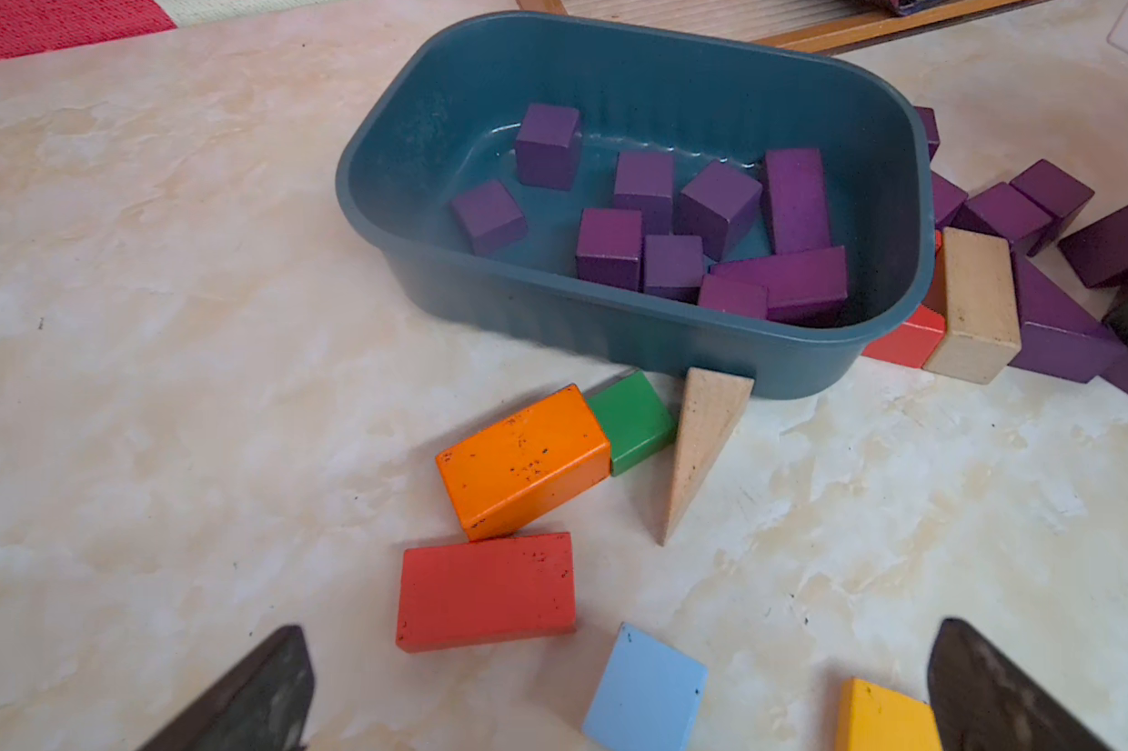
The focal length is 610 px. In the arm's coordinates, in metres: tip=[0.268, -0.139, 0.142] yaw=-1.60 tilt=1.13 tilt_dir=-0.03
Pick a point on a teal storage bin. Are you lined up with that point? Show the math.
Teal storage bin: at (401, 148)
Spot straight below the gripper: (613, 723)
Offset right in the image ~ -0.102 m
Offset up in the image ~ 0.219 m
Image right, in the arm's axes = (cos(yaw), sin(yaw)) = (cos(-1.60), sin(-1.60)) = (-0.029, -1.000)
Image up, in the arm's axes = (-sin(yaw), cos(yaw)) = (1.000, -0.029)
Move = offset right * image right + offset up * image up = -0.102 * (-0.029, -1.000) + 0.219 * (1.000, -0.029) = (0.222, 0.096) m
Target = tip + move = (0.268, -0.139) + (0.222, 0.096) = (0.490, -0.043) m
Length of the move = sqrt(0.222**2 + 0.096**2) = 0.242 m
Lined up (within 0.02 m)? 0.242 >= 0.02, so no
